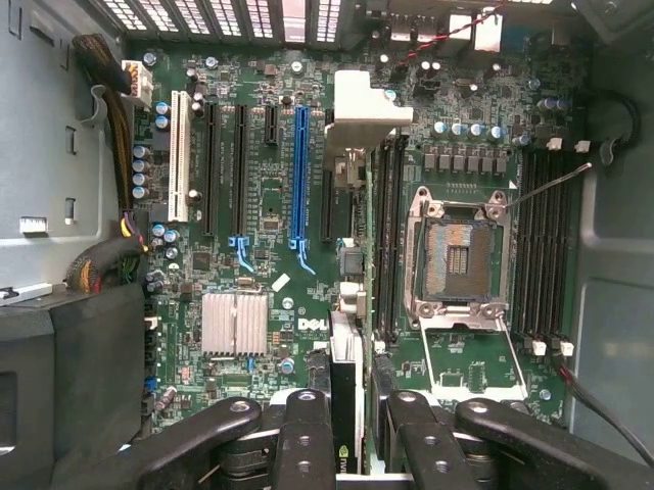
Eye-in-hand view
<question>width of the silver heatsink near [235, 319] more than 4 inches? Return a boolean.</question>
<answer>false</answer>
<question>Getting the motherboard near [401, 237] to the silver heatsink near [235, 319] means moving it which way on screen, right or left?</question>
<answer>left</answer>
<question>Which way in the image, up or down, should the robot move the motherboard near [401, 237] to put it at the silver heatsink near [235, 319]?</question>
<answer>down</answer>
